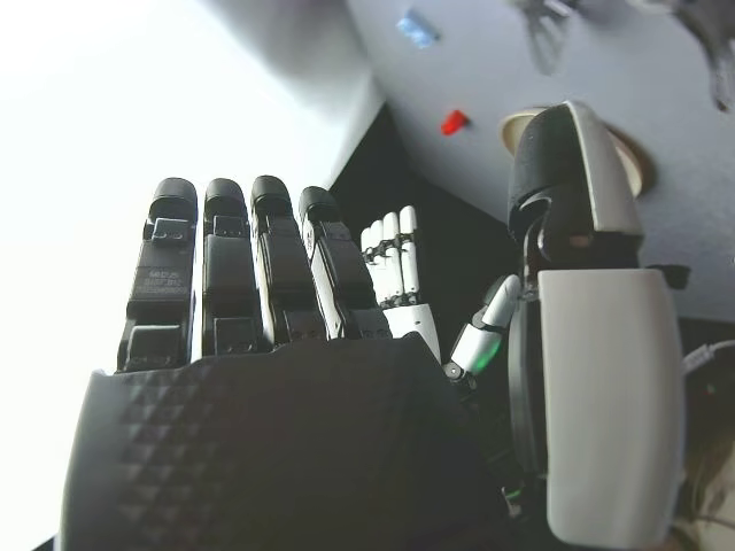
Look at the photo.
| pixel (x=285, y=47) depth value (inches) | 14.2 |
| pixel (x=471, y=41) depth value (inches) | 11.6 |
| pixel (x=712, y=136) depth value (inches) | 9.4 |
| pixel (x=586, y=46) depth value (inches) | 9.3 |
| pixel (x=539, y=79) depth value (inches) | 11.6 |
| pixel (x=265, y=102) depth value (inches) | 15.5 |
